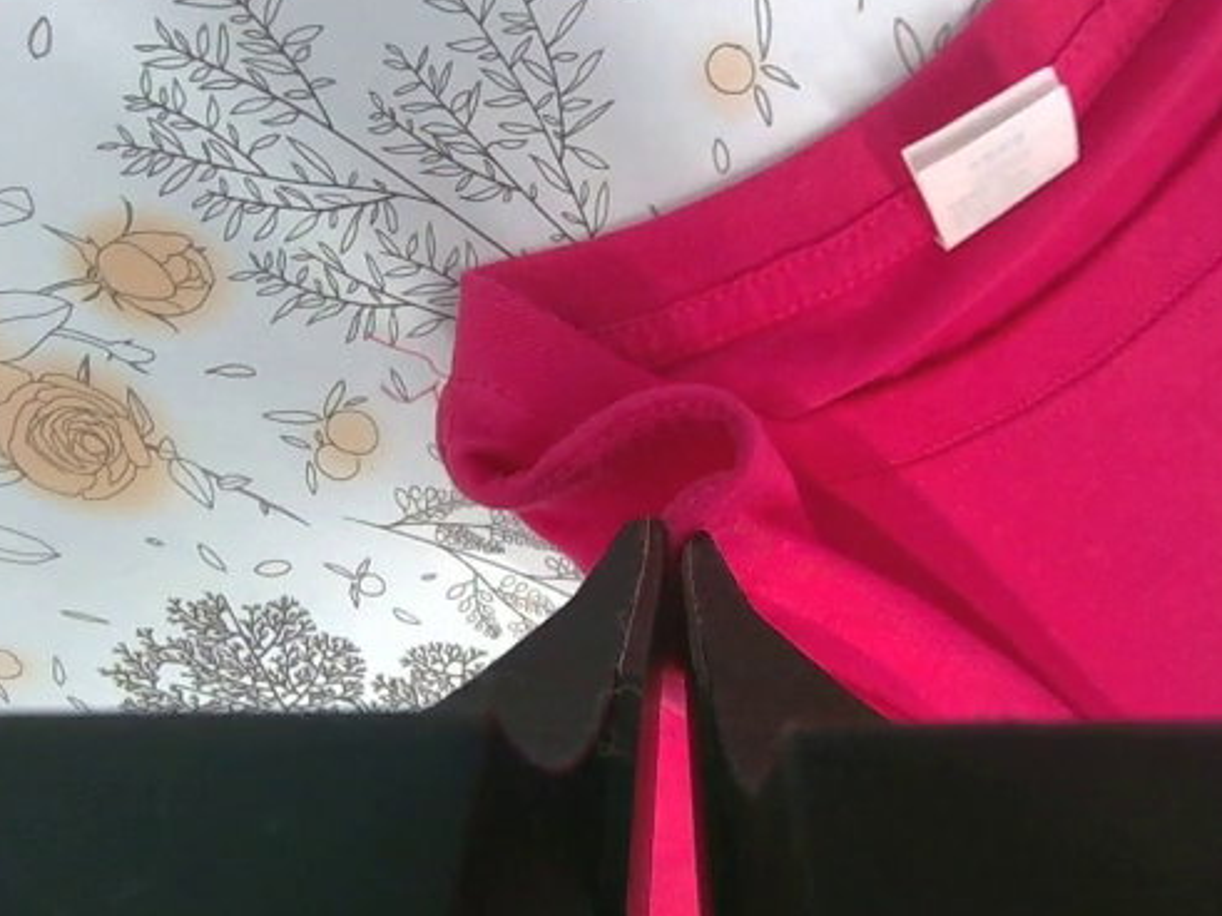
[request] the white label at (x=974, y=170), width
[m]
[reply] 0.03 metres.
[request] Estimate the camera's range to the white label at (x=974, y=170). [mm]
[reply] 154 millimetres.
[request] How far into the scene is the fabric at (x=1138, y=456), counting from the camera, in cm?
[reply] 21 centimetres.
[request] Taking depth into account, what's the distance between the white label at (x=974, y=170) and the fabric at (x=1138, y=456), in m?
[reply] 0.09 metres.
